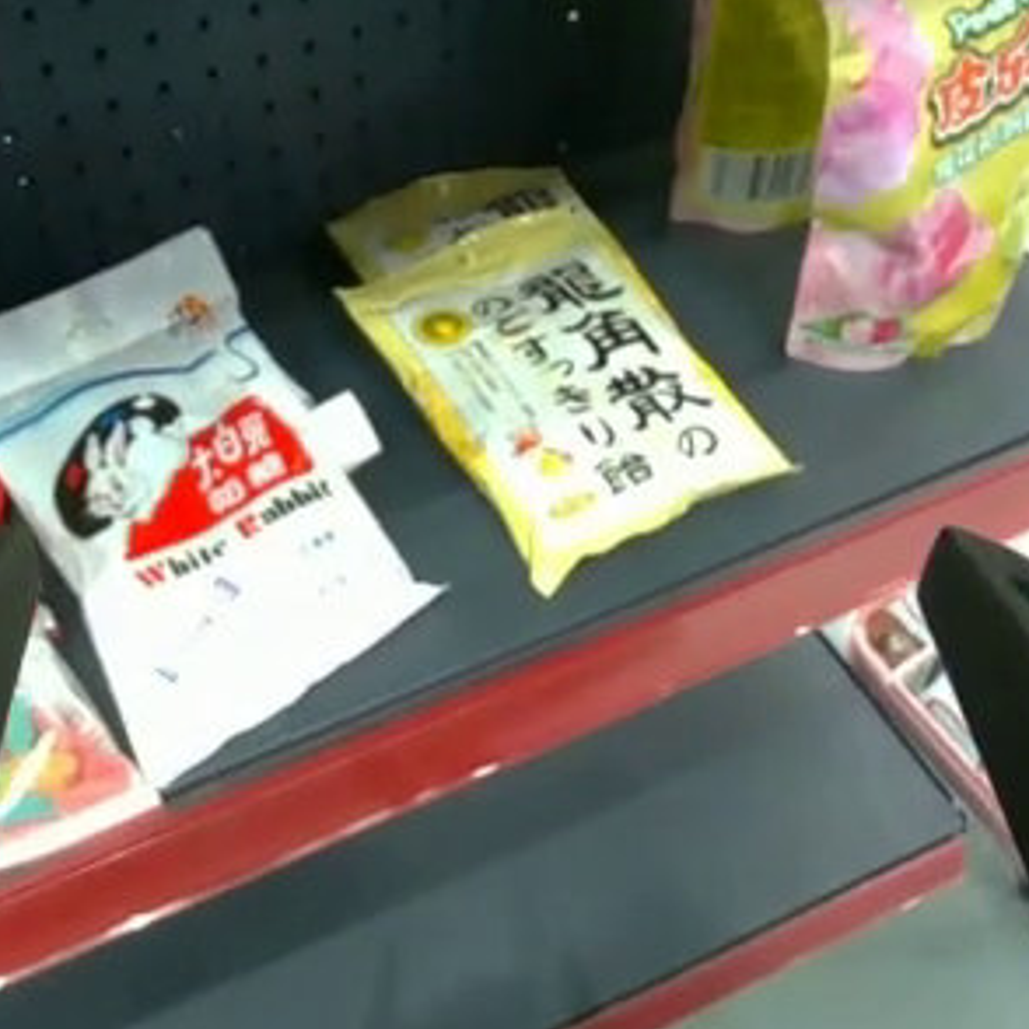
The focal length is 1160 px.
If I'm looking through this camera, how far away is the yellow lozenge bag at (593, 425), in meters? Reply in plain English.
From the lens, the yellow lozenge bag at (593, 425) is about 0.504 meters away.
Let me know whether the white candy bag at (117, 397) exceeds 0.07 meters in width.
yes
How far off is the yellow lozenge bag at (593, 425) from the white candy bag at (117, 397), in meters? Reply in plain English.
A straight line from the white candy bag at (117, 397) to the yellow lozenge bag at (593, 425) would be 0.206 meters long.
the depth at the white candy bag at (117, 397), in meters? Reply in plain English.
The white candy bag at (117, 397) appears at a camera distance of 0.491 meters.
